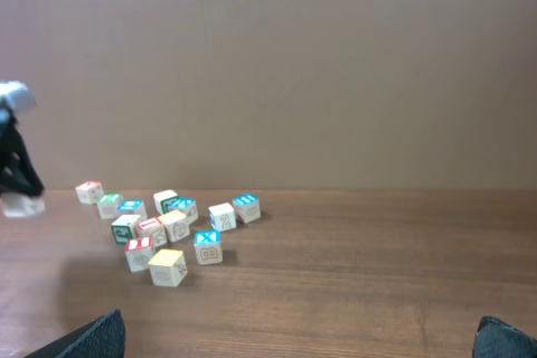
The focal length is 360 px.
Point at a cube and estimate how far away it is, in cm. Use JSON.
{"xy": [167, 263], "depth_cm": 40.1}
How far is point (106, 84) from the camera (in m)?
0.598
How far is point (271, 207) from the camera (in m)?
0.572
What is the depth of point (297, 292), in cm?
38.7
